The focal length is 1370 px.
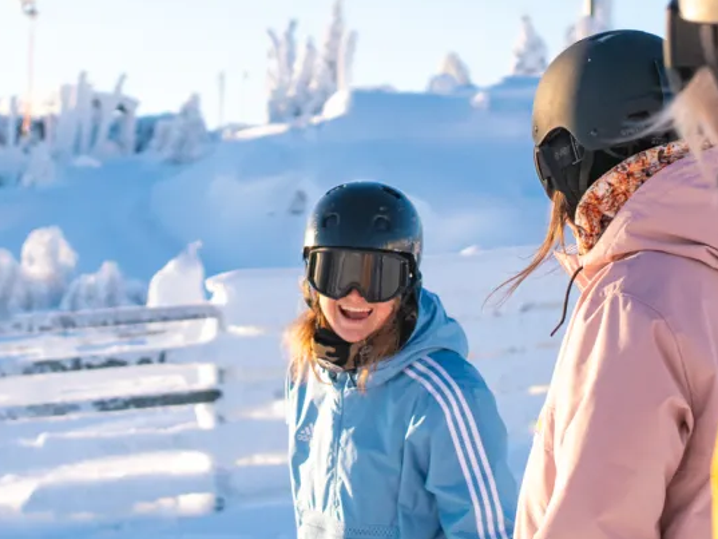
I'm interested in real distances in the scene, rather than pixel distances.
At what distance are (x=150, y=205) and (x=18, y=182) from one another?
607 centimetres

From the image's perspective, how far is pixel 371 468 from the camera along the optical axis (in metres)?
2.37

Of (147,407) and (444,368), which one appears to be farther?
(147,407)

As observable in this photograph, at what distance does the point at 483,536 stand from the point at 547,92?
74 centimetres

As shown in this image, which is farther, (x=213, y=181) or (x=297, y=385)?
(x=213, y=181)

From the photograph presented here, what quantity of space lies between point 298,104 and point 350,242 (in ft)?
138

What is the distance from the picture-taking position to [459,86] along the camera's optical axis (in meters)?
38.2

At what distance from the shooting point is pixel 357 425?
2.41m

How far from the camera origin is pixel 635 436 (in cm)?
173

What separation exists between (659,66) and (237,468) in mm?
5095

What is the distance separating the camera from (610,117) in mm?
2136

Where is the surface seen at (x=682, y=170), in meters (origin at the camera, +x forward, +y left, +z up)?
(1.89, -0.44, 0.14)

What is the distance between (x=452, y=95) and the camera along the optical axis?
34720 mm

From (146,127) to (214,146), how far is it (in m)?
6.57

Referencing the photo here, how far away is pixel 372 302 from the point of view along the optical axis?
2504 millimetres

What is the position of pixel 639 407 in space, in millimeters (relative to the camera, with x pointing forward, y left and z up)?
(1734, -354, -174)

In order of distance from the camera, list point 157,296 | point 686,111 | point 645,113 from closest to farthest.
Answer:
1. point 686,111
2. point 645,113
3. point 157,296

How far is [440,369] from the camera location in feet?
7.84

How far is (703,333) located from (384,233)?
0.90 m

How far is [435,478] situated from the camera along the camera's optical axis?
7.57 feet

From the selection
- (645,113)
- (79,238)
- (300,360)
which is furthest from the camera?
(79,238)

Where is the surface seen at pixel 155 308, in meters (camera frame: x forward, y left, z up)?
(7.33, 1.09, -0.21)

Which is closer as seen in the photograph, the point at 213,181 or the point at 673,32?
the point at 673,32
